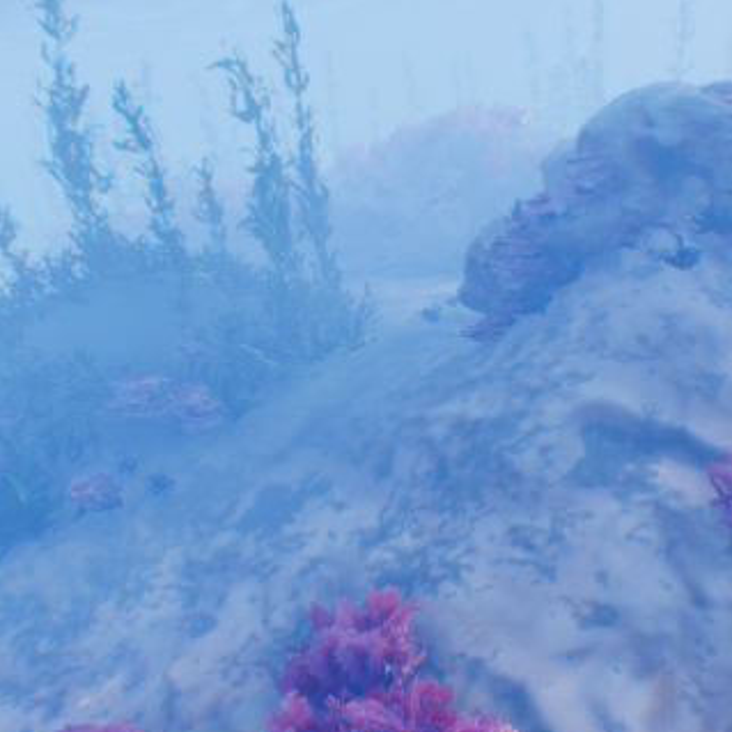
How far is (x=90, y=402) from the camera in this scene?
51.4 ft

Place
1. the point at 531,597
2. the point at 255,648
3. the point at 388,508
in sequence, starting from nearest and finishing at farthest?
the point at 531,597
the point at 255,648
the point at 388,508

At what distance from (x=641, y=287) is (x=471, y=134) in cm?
1531

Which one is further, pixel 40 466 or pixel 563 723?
pixel 40 466

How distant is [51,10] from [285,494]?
11.8 m

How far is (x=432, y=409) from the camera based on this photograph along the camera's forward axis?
11690 millimetres

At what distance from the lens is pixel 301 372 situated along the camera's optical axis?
52.8 feet

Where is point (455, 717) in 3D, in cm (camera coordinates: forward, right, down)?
(632, 78, 303)

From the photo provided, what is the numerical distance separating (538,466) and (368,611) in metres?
2.78

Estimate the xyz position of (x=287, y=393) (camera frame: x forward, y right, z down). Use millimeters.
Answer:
(15140, -1566, 563)

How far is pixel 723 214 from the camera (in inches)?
425

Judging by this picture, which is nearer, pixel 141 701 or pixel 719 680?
pixel 719 680

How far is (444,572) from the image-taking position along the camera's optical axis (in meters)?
8.70

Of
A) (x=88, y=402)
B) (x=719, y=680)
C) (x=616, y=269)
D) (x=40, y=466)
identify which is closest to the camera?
(x=719, y=680)

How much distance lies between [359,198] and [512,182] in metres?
5.20

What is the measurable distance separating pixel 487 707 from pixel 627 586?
6.15 feet

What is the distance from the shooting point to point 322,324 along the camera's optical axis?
18.6 metres

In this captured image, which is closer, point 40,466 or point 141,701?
point 141,701

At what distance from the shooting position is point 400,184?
2546 centimetres

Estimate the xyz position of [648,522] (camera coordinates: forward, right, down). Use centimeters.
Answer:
(787, 309, 170)

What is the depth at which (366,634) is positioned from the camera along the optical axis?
791cm

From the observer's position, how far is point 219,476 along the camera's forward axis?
1328cm

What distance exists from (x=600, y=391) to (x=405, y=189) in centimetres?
1646
